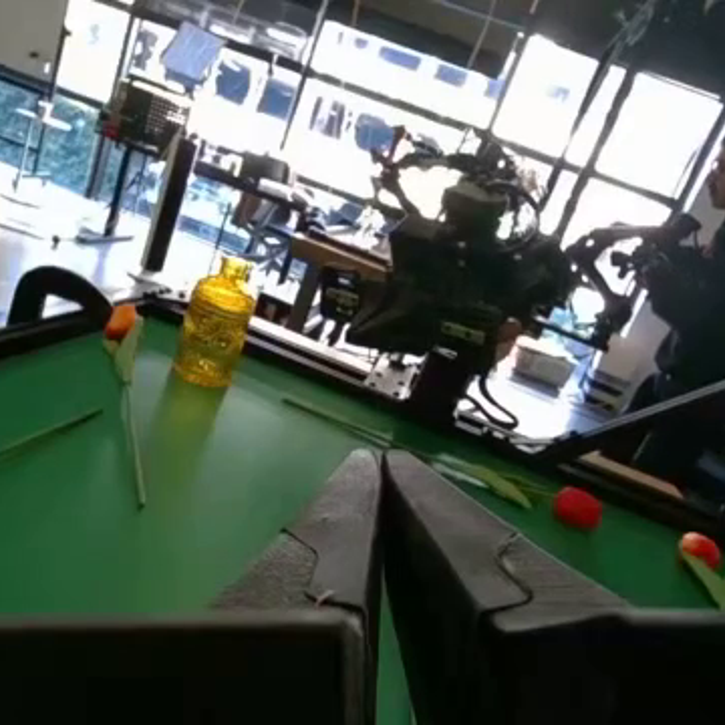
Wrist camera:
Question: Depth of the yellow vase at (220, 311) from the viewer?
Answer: 63.1 cm

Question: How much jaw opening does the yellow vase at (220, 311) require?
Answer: 5.7 cm

